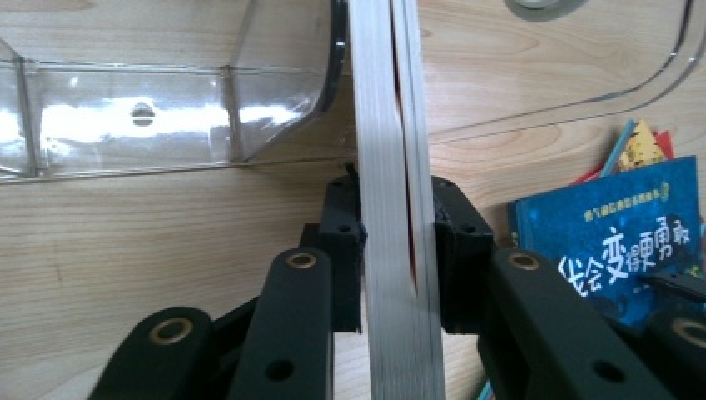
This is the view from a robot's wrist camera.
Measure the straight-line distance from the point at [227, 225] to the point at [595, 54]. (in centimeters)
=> They're about 31.1 cm apart.
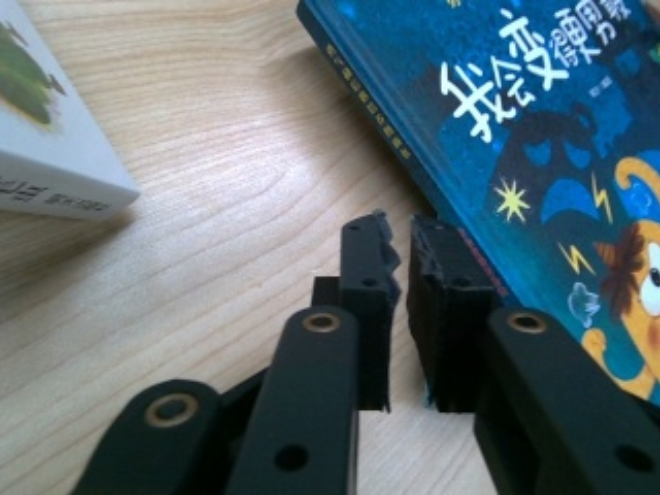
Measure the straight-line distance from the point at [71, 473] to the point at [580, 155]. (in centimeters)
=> They're about 21.0 cm apart.
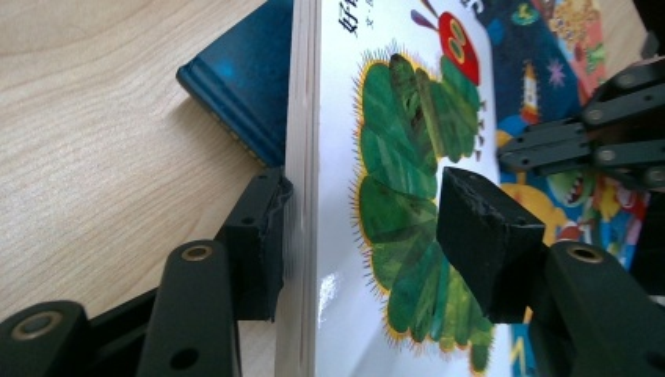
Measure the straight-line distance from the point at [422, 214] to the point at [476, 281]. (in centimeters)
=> They're about 5.5 cm apart.
